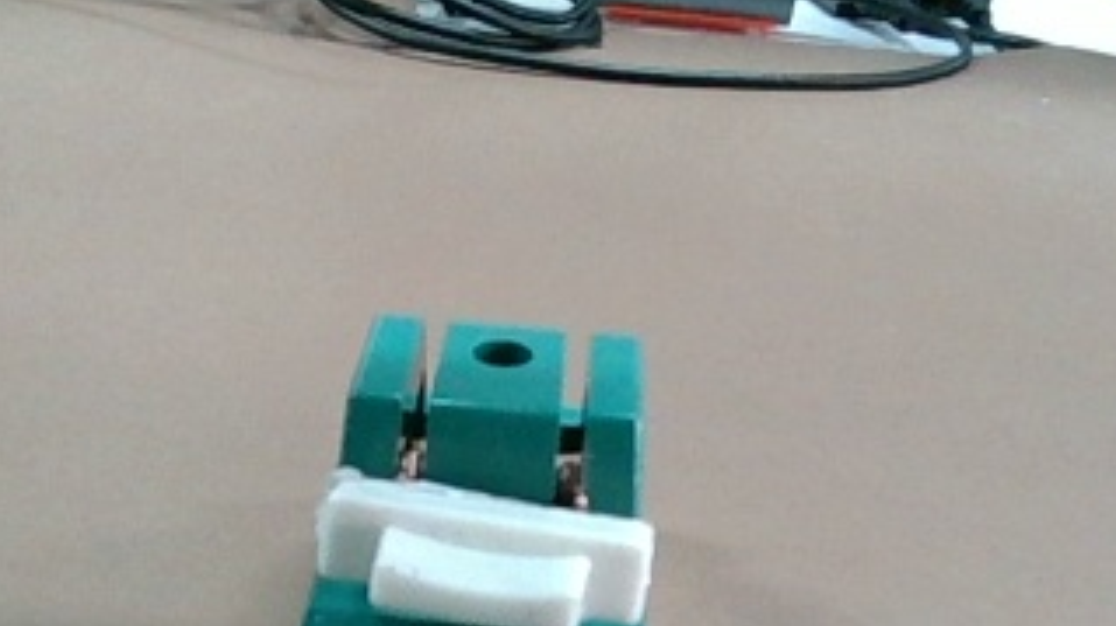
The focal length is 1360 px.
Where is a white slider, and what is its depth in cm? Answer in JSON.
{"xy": [456, 557], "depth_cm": 14.8}
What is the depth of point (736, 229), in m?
0.38
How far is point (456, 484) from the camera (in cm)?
18.4
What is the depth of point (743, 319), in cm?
32.9
